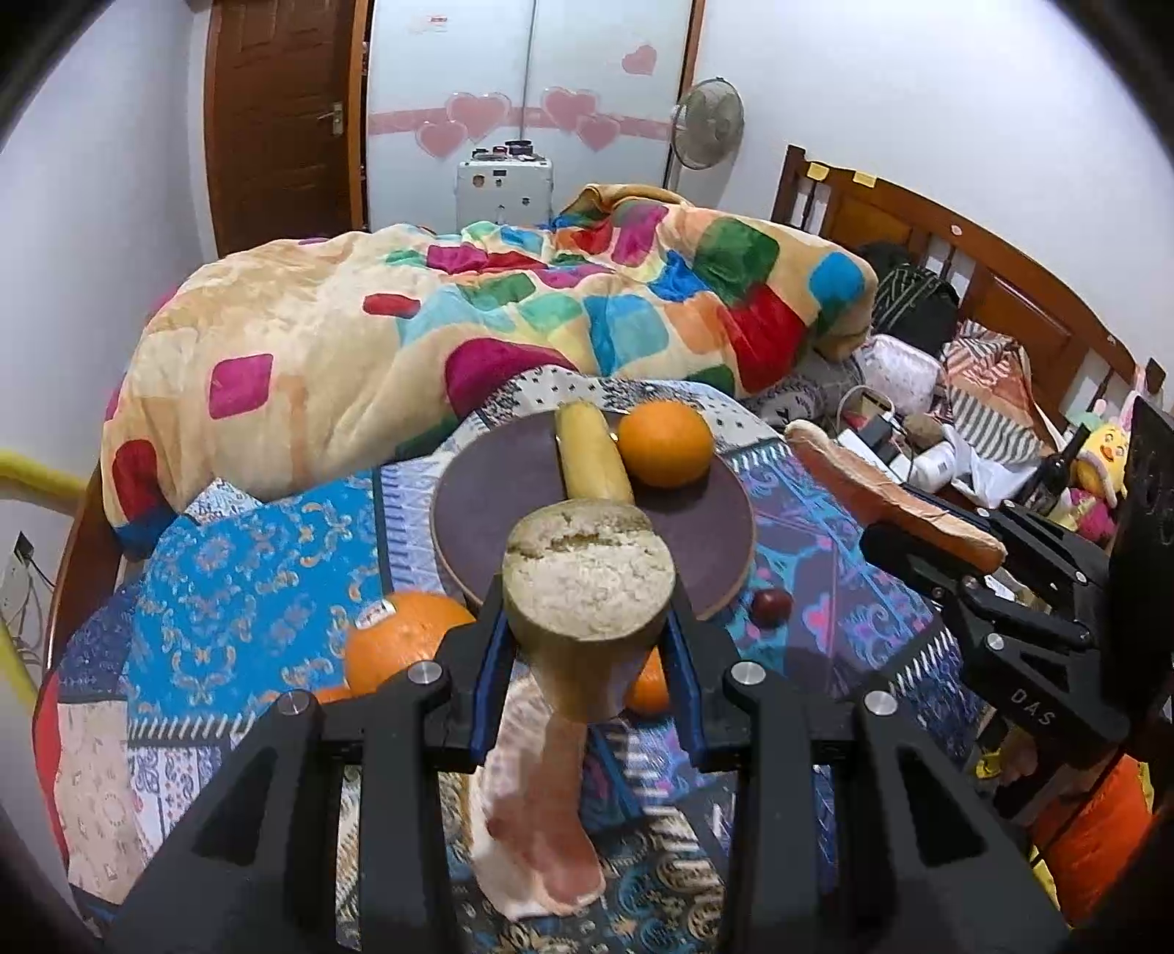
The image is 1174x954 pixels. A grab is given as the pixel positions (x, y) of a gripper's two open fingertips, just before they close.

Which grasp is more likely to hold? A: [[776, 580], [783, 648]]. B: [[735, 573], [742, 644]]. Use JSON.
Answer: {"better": "A", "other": "slips"}

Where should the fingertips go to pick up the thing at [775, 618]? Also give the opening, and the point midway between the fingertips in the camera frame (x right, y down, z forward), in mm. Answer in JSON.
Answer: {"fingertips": [[765, 578], [770, 647]], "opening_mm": 48, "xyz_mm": [104, 79, 237]}

